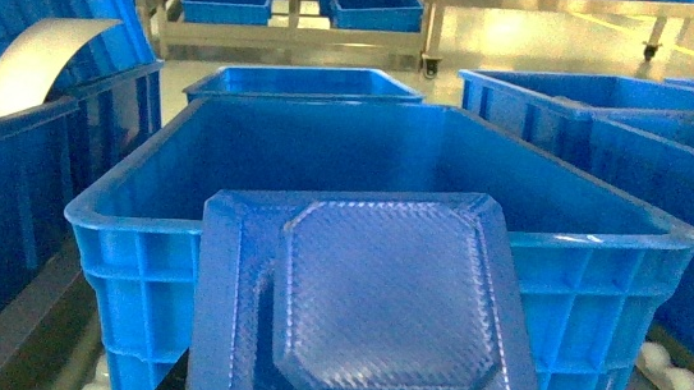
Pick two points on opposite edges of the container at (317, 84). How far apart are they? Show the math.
Real size ≈ 32.8 cm
Edges: (194, 84), (401, 84)
Size in pixels = 401 − 194 = 207 px
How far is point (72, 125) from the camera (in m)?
0.623
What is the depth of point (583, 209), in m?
0.344
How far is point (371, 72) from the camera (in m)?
1.030
